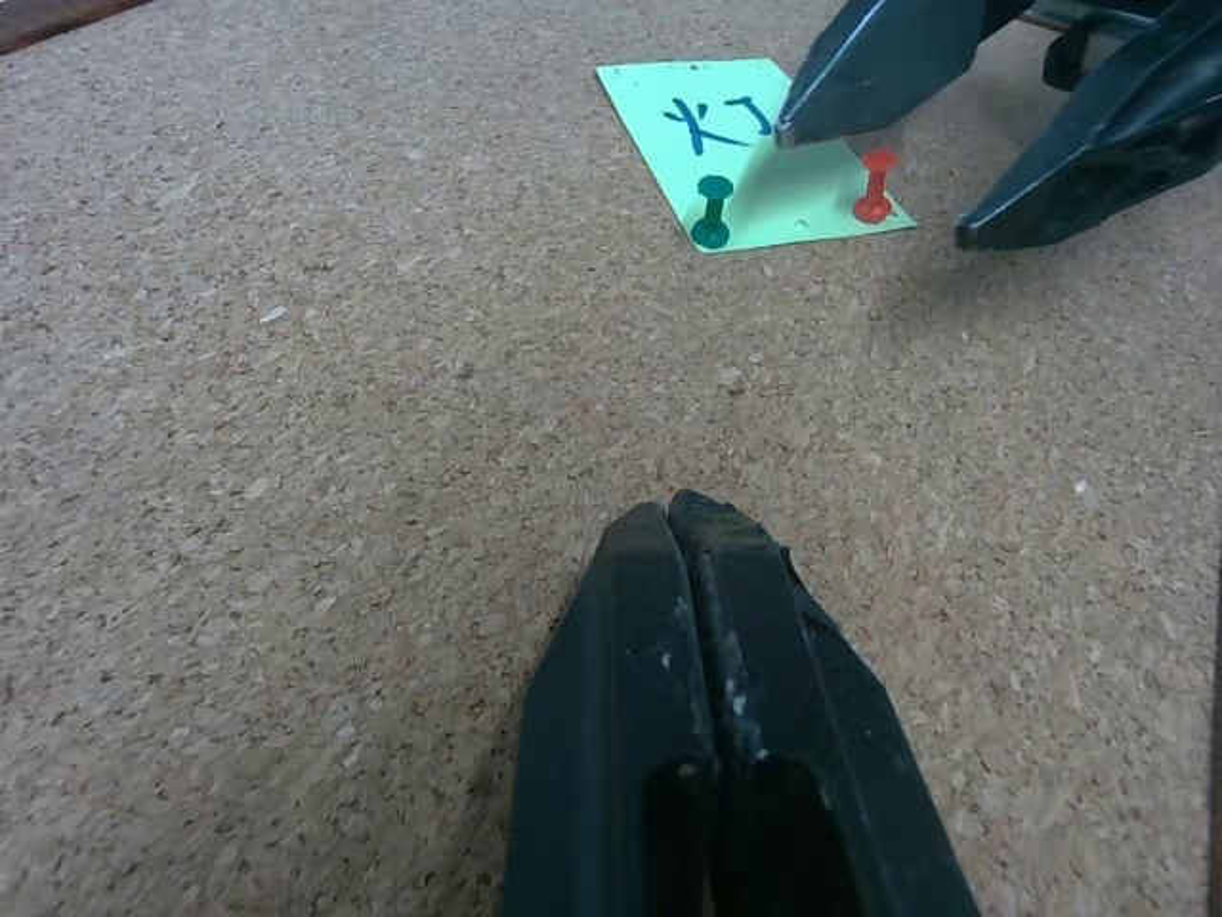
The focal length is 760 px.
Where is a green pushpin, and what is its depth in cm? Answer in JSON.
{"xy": [711, 234], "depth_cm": 14.8}
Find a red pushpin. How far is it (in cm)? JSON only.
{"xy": [871, 209], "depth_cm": 15.7}
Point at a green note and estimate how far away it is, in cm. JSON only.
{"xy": [697, 119], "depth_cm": 17.7}
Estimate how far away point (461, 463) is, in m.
0.111
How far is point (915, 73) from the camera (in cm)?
14.4
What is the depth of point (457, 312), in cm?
13.0
